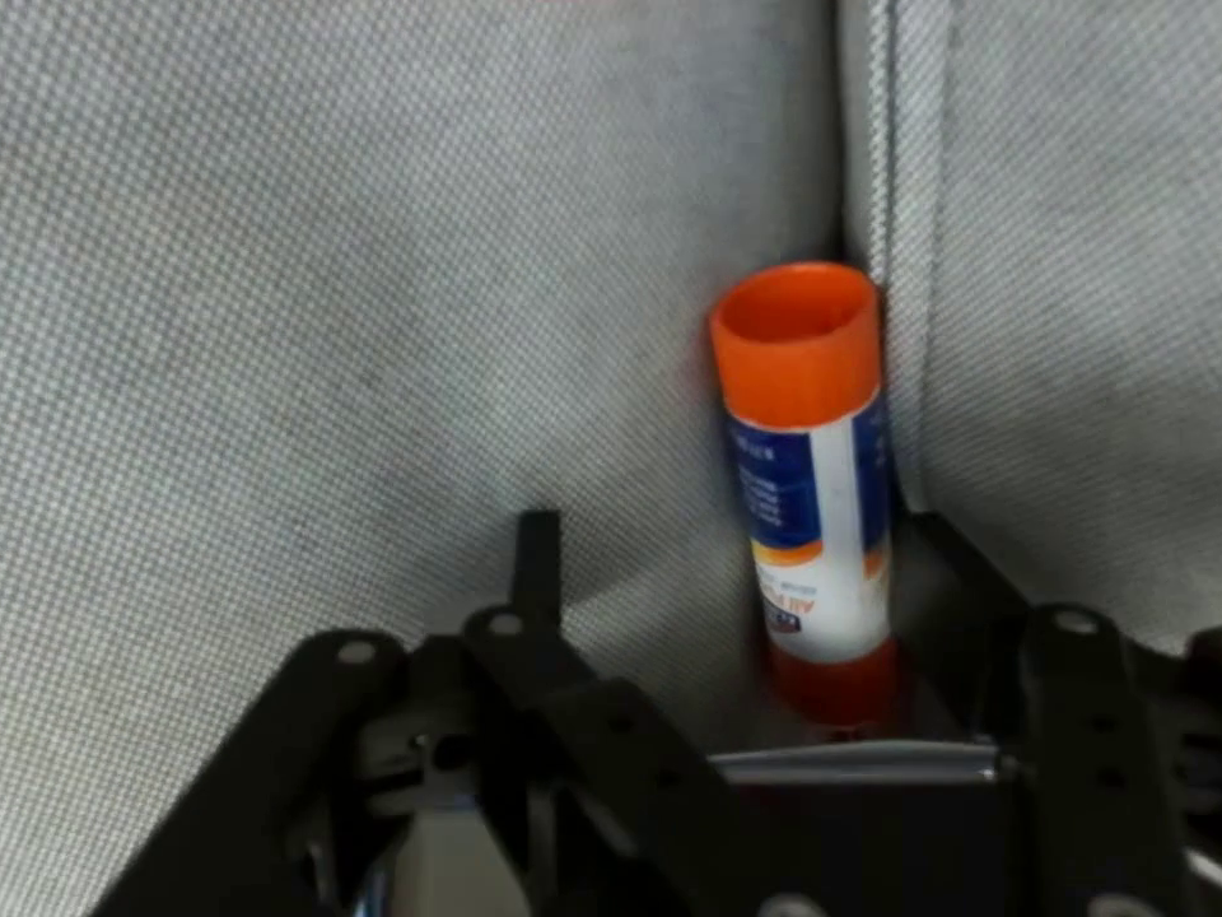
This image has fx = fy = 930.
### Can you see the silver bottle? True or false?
False

